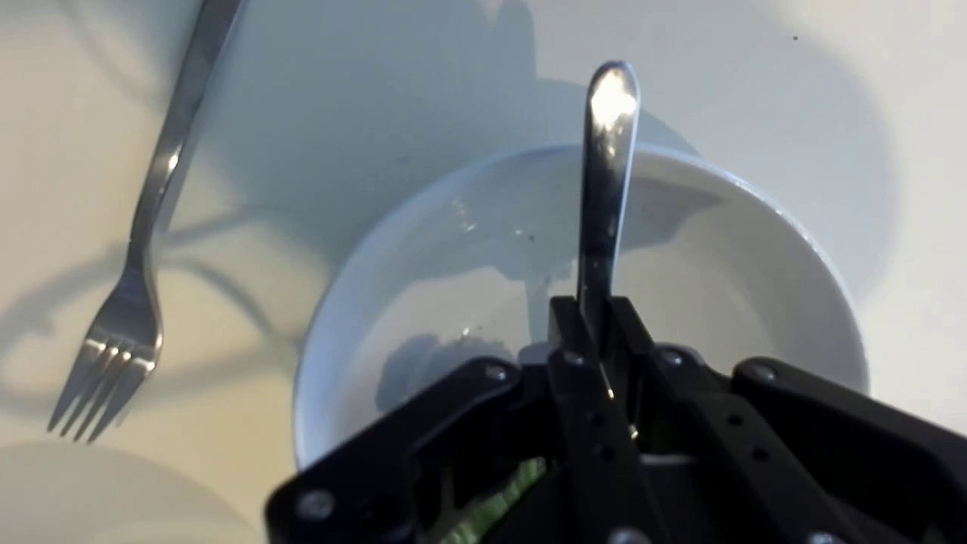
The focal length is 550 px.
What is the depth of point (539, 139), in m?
0.21
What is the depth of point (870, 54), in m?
0.21
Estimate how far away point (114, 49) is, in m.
0.20
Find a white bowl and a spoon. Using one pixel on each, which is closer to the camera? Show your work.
White bowl: at (786, 301), depth ≈ 20.1 cm
Spoon: at (606, 166), depth ≈ 15.4 cm
Depths: 15.4 < 20.1
Answer: spoon
